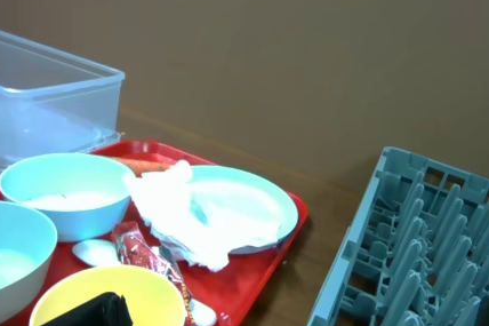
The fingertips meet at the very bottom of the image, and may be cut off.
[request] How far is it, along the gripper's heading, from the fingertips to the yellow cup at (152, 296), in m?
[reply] 0.111 metres from the fingertips.
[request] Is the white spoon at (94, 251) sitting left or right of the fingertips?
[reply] Left, judging by the image.
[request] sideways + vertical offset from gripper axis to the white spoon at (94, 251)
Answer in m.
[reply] You'd move 0.191 metres left and 0.132 metres down.
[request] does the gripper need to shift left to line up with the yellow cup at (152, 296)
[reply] yes
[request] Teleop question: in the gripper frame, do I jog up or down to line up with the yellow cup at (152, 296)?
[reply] You'd move down.
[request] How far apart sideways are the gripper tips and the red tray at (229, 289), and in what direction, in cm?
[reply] About 7.0 centimetres left, I think.
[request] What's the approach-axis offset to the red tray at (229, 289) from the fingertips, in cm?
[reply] 20.7 centimetres from the fingertips.
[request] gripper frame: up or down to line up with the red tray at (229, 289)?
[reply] The gripper should go down.
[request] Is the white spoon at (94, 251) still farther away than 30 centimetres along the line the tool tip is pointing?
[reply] no
